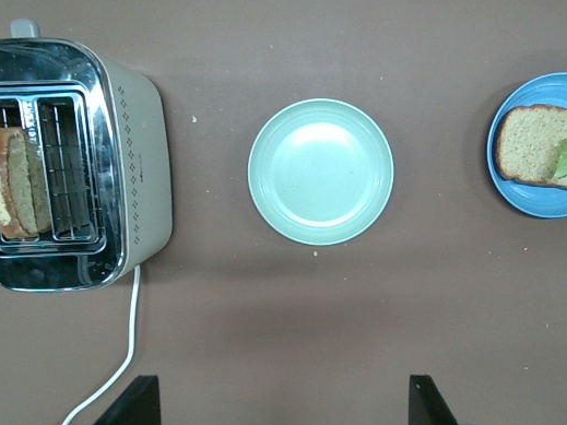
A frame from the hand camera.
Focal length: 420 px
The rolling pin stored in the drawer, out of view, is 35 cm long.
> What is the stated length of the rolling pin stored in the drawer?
The rolling pin is stated to be 35 cm long.
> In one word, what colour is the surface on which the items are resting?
Brown
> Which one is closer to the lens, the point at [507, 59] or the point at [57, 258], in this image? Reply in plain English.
Depth-wise, of the point at [507, 59] and the point at [57, 258], the nearer is the point at [57, 258].
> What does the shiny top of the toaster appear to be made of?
Polished, chrome-like metal
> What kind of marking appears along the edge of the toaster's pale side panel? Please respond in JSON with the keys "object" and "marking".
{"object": "toaster", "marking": "rows of small dark dots or diamond shapes"}
